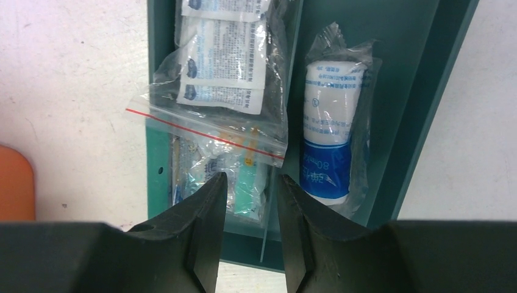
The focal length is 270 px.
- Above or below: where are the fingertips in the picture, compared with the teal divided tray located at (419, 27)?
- below
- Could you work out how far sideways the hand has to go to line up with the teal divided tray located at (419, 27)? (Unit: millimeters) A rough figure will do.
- 94 mm right
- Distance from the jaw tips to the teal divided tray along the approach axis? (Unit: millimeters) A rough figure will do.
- 63 mm
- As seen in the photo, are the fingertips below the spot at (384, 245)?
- no
